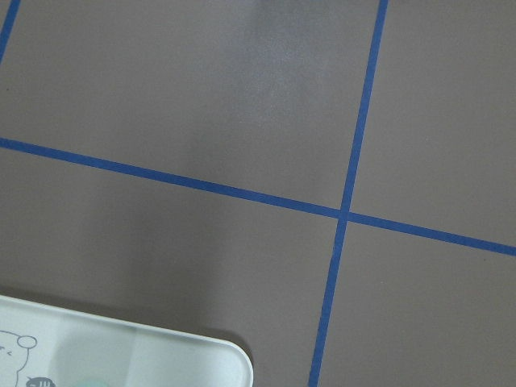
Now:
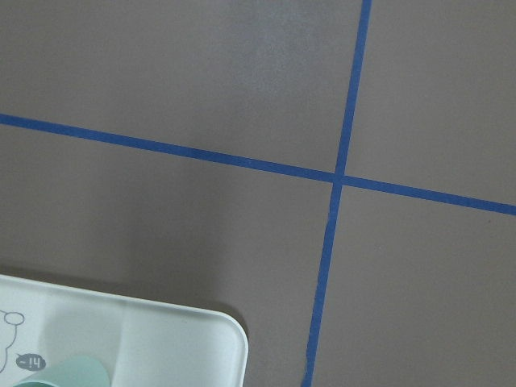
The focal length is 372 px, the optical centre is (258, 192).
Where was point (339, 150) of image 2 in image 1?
[344, 188]
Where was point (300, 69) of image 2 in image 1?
[310, 110]
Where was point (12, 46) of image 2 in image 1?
[37, 78]
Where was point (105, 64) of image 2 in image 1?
[125, 98]
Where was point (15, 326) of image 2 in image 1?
[28, 349]
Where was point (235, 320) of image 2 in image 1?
[242, 349]
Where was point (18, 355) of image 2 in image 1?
[29, 379]
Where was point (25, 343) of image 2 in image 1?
[36, 366]
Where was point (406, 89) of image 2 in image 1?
[409, 132]
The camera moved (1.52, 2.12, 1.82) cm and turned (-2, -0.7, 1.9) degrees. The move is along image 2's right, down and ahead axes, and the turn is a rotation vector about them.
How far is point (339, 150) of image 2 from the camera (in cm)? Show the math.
In image 1: (344, 188)
Lens distortion: small
Without the rotation = (344, 188) rotated by (2, 0.7, -1.9) degrees = (349, 172)
Shift in y = 172 - 150 = 22 px
Pixels from centre = 172 - 192 = -20 px
Depth = (focal length * move down - pixels from centre * move ahead) / shift = (372 * 2.12 - (-20) * 1.82) / 22 = (788.64 - (-36.4)) / 22 = 825.04 / 22 = 37.5 cm
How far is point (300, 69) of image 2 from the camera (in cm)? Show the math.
In image 1: (310, 110)
Lens distortion: small
Without the rotation = (310, 110) rotated by (2, 0.7, -1.9) degrees = (312, 94)
Shift in y = 94 - 69 = 25 px
Pixels from centre = 94 - 192 = -98 px
Depth = (focal length * move down - pixels from centre * move ahead) / shift = (372 * 2.12 - (-98) * 1.82) / 25 = (788.64 - (-178.36)) / 25 = 967 / 25 = 38.7 cm
